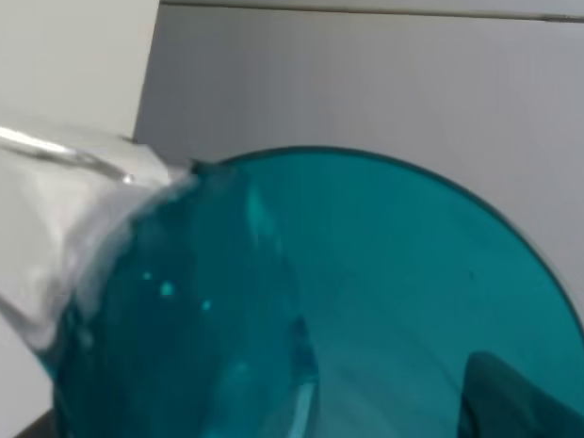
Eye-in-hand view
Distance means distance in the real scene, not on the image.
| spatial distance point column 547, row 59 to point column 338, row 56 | 0.135 meters |
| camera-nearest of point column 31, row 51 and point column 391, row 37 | Point column 31, row 51 |
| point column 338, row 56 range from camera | 0.408 meters |
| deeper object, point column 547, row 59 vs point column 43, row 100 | Point column 547, row 59 |
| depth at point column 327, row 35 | 0.410 meters |
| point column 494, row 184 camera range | 0.370 meters |
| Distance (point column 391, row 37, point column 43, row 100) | 0.228 meters |
